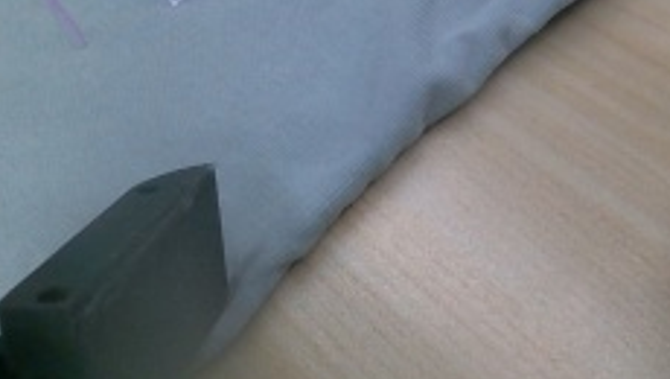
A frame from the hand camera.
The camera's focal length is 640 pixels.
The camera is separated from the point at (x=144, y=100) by 125 mm.
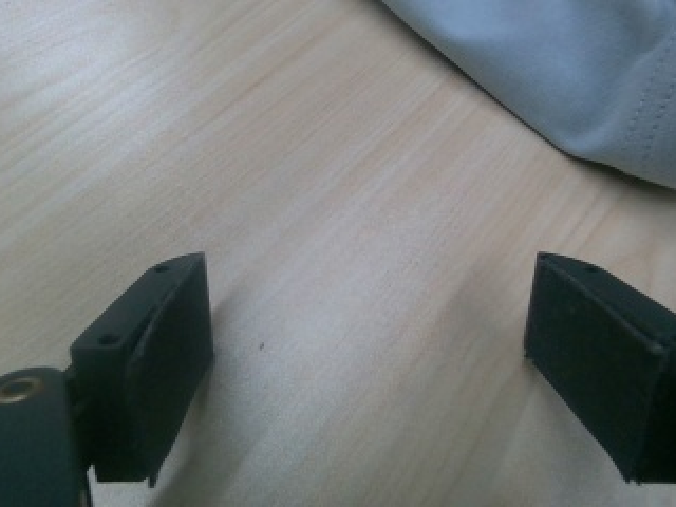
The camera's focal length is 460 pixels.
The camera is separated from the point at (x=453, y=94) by 151 mm.
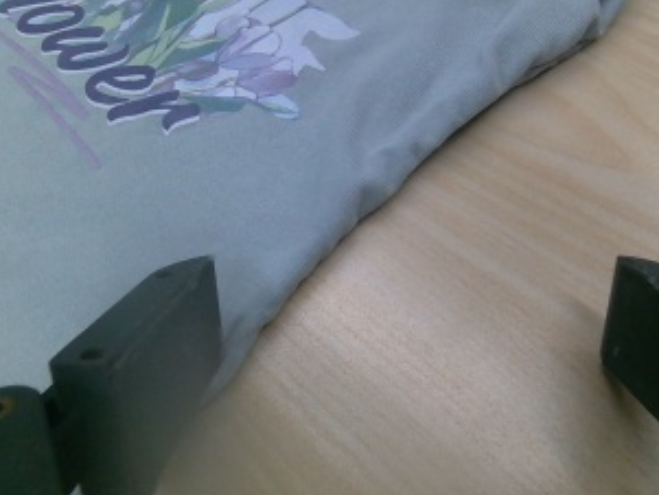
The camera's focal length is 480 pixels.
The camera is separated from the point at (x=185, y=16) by 160 mm.
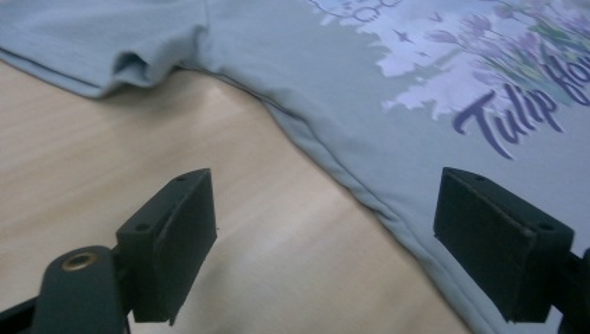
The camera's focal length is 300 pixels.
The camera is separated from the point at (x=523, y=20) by 243 mm.
